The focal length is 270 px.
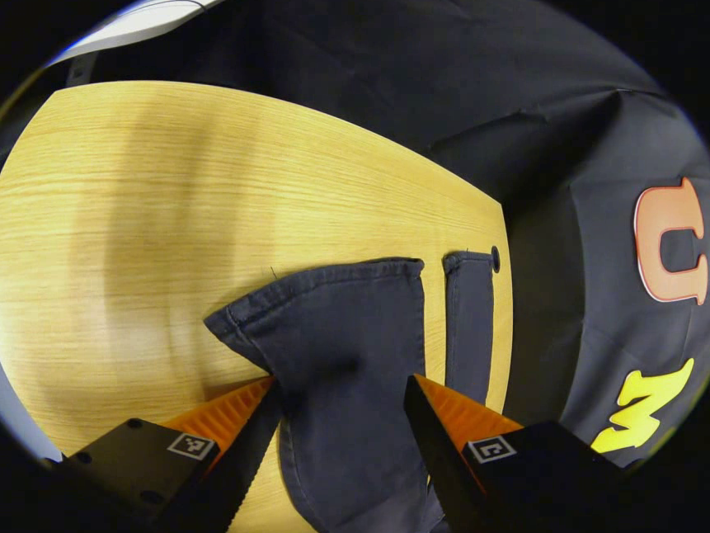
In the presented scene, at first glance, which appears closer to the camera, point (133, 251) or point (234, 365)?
point (133, 251)

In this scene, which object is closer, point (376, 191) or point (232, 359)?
point (232, 359)

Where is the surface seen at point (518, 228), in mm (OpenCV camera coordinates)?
(403, -112, 558)

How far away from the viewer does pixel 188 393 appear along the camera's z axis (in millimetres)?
103

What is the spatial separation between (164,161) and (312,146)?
0.110m

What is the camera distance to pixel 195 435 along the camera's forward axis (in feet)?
0.213

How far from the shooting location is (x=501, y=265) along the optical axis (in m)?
0.502

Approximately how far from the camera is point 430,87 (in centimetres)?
46.2

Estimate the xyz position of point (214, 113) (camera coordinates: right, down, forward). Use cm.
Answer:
(-9.0, -11.4, 12.6)

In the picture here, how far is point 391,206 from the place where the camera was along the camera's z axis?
239 millimetres

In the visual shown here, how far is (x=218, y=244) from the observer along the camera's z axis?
129 mm

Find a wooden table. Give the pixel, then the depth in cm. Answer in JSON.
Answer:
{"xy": [157, 206], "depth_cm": 10.5}

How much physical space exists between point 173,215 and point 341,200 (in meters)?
0.122

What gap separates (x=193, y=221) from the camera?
11.9 cm

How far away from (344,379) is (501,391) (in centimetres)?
55.0

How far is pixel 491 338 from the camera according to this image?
0.387m

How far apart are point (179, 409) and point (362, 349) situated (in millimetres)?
133

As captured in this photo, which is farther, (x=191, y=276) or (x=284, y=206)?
(x=284, y=206)
